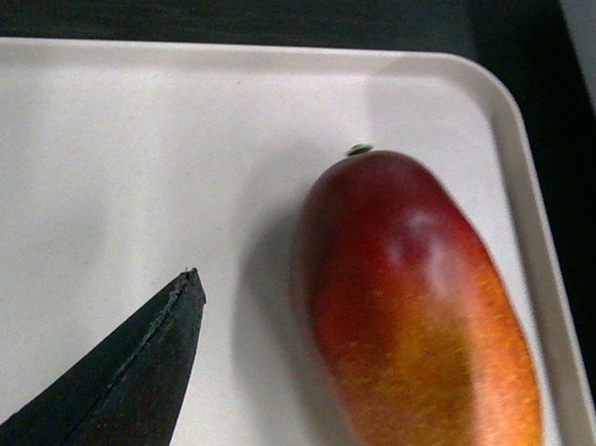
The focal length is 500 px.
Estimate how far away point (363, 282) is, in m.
0.129
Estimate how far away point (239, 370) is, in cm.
16.4
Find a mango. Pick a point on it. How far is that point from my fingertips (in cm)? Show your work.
Where the fingertips would meet: at (399, 276), depth ≈ 10.0 cm
Mango: at (411, 303), depth ≈ 12.6 cm
Forward = object depth − fingertip depth = 12.6 − 10.0 = 2.6 cm
Right of the fingertips ≈ 0.5 cm
Down from the fingertips ≈ 1.3 cm
Straight-line distance = √(forward² + right² + down²) = √(2.6² + 0.5² + 1.3²) = 2.9 cm
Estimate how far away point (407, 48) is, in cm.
22.8
